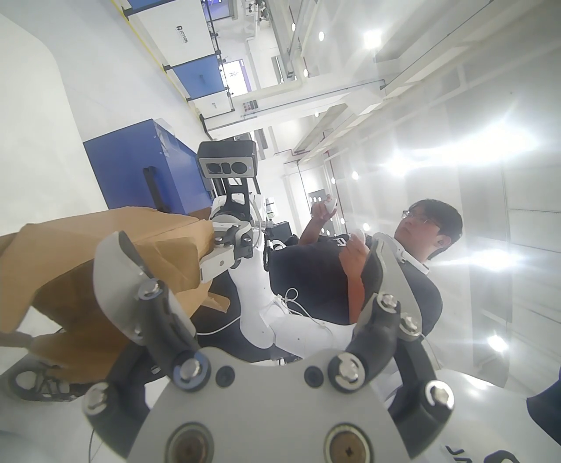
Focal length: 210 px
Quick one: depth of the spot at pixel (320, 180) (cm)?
786cm
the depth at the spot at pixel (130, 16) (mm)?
2585mm
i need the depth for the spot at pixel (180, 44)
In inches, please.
134in
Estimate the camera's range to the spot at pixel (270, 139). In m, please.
7.25m
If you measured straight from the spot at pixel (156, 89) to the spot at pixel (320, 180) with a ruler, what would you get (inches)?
234in
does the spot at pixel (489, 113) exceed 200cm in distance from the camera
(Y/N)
Y
